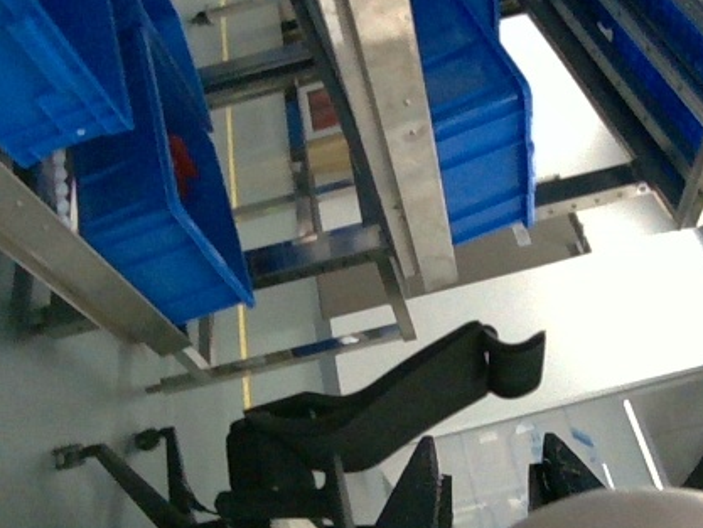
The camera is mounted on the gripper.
Q1. Farther one, the spot at pixel (479, 26) or the spot at pixel (63, 61)?
A1. spot at pixel (479, 26)

Q2. Is it the spot at pixel (457, 336) or the spot at pixel (152, 285) that's farther from the camera?
A2. spot at pixel (457, 336)

Q3. Can you tell how far the spot at pixel (400, 105) is from the camera? Give it in metres.
A3. 0.937

Q4. Range to the spot at pixel (474, 184)? Give it in metres.
A4. 1.148

Q5. Tell me the distance from the camera to the spot at pixel (64, 260). Give it in metres.
A5. 1.108

Q6. dist the spot at pixel (479, 26) to the spot at pixel (474, 184)? Give it in metres.
A6. 0.252

Q7. Distance, the spot at pixel (400, 105) to the spot at pixel (64, 260)? Give it in metres.
A7. 0.580

